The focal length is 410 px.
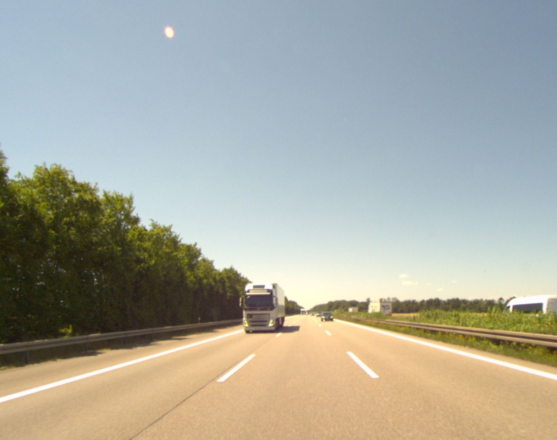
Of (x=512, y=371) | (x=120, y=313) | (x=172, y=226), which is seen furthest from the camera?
(x=172, y=226)

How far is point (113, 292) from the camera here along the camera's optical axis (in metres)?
27.5

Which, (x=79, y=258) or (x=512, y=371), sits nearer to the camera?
(x=512, y=371)

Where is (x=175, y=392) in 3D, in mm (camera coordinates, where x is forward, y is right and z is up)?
(8300, -2200, -3624)

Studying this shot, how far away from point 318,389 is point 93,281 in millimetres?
20525

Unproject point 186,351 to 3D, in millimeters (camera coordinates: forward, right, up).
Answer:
(17897, -4139, -5844)

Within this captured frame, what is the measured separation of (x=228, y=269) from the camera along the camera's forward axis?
7030cm

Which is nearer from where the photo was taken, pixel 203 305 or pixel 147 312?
pixel 147 312

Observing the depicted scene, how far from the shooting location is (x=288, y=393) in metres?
7.83

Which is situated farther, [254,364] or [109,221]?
[109,221]

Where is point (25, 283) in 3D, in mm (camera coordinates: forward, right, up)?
(18721, -11099, -2900)

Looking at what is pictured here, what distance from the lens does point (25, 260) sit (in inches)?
744

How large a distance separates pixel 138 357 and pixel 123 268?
14764mm

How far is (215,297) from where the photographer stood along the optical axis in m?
55.5

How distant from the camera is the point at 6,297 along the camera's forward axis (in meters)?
17.4

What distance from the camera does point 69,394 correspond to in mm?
8742

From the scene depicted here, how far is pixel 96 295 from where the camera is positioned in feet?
81.4

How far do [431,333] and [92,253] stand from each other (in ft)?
62.9

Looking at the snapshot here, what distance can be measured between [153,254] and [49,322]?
12926mm

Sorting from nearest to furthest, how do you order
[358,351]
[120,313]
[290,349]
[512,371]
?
[512,371]
[358,351]
[290,349]
[120,313]

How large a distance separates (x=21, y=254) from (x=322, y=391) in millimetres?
16608

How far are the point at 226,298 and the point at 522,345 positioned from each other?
54.5 meters

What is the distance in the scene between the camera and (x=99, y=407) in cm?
731
